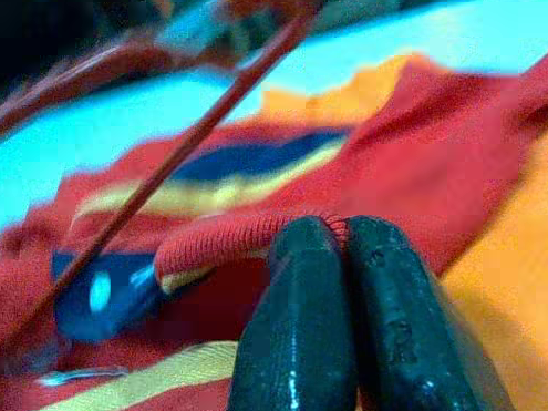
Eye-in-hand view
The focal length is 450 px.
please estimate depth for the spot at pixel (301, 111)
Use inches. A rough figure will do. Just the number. 17
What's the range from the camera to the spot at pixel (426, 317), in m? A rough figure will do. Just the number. 0.06
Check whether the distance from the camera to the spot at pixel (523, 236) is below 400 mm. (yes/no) yes
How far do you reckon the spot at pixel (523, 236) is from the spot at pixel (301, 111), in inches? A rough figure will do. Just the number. 12
